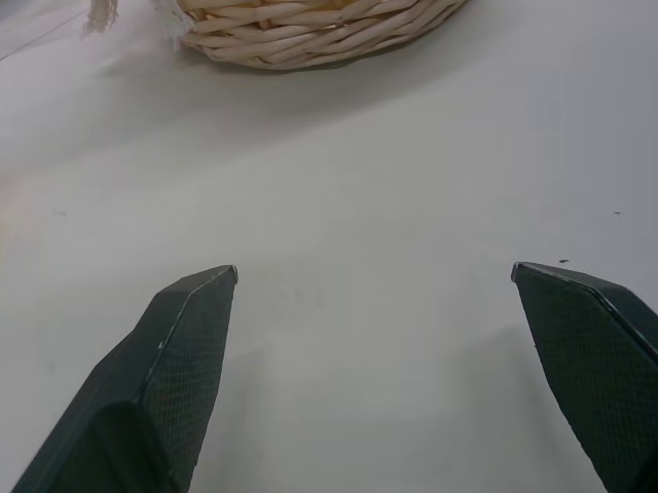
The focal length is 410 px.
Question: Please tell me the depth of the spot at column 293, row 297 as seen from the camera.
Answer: The spot at column 293, row 297 sits about 5.1 inches away.

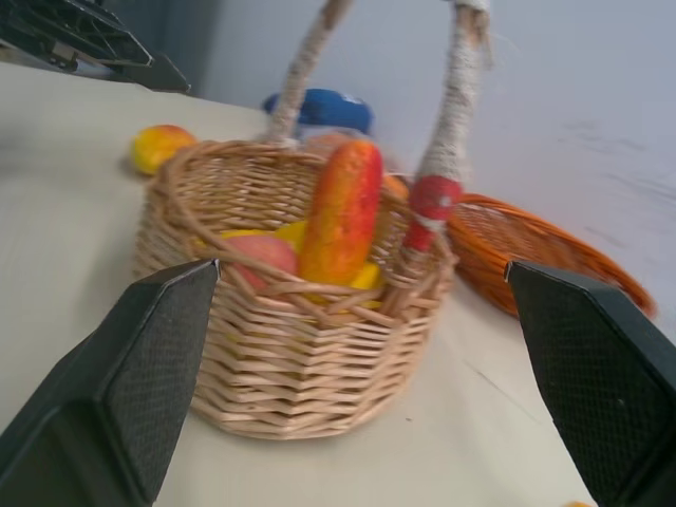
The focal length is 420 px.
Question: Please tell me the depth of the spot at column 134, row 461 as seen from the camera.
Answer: The spot at column 134, row 461 sits about 2.4 inches away.

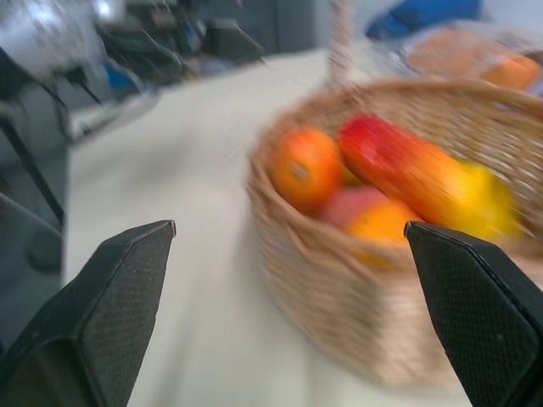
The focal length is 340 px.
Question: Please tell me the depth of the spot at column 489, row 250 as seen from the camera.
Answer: The spot at column 489, row 250 sits about 2.8 inches away.

